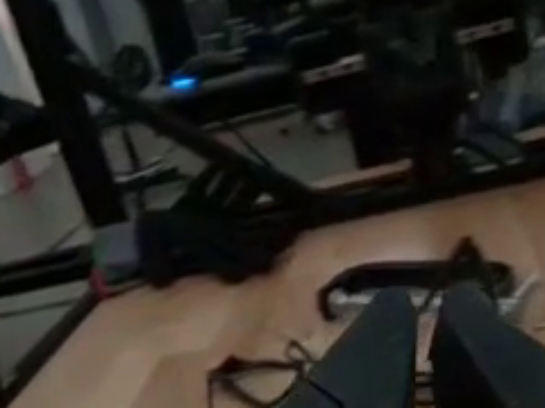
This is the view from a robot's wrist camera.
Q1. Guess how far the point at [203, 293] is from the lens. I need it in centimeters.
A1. Approx. 69.8 centimeters

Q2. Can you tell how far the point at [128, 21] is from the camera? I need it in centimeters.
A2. Approx. 389.6 centimeters

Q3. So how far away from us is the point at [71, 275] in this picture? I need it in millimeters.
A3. Approx. 843 millimeters

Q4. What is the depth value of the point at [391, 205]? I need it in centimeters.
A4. Approx. 76.3 centimeters

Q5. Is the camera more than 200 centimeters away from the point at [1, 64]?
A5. Yes

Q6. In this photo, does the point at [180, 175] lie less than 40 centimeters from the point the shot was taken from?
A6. No

